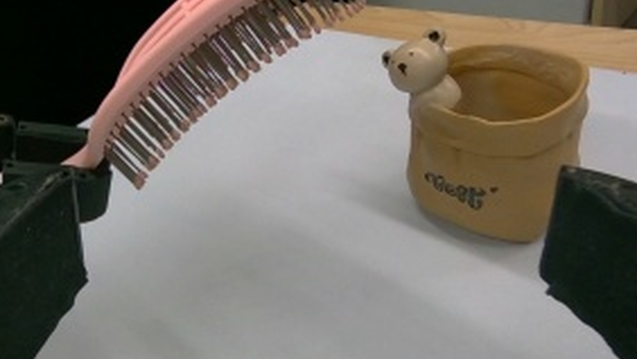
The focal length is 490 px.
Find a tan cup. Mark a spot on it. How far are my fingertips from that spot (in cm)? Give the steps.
Where the fingertips would meet: pixel (304, 181), depth: about 11.2 cm
Tan cup: pixel (493, 147), depth: about 21.4 cm
Forward = object depth - fingertip depth = 21.4 - 11.2 = 10.2 cm
Right of the fingertips: about 9.1 cm
Down from the fingertips: about -0.9 cm
Distance = sqrt(forward^2 + right^2 + down^2) = sqrt(10.2^2 + 9.1^2 + (-0.9)^2) = 13.7 cm
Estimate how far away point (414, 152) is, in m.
0.256
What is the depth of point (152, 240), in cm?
33.0
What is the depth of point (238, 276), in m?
0.283
